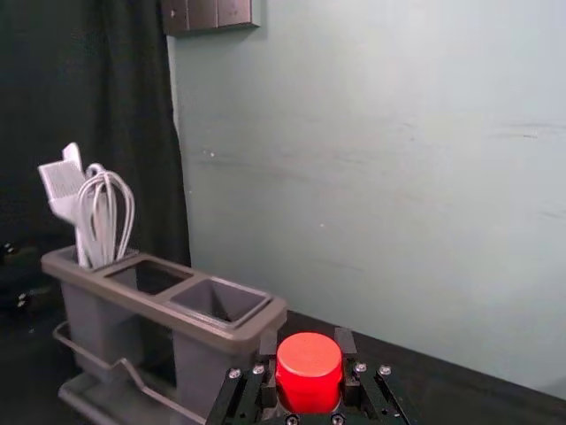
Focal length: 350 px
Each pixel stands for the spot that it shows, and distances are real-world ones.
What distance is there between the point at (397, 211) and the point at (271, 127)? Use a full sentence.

The straight-line distance between the point at (397, 211) and the point at (271, 127) is 33.7 cm.

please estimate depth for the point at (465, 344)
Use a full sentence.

The estimated depth of the point at (465, 344) from the camera is 70.7 cm.

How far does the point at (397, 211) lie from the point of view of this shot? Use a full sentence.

The point at (397, 211) has a depth from the camera of 71.0 cm.

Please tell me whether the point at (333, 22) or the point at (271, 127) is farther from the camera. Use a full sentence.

Given the point at (333, 22) and the point at (271, 127), the farther one from the lens is the point at (271, 127).

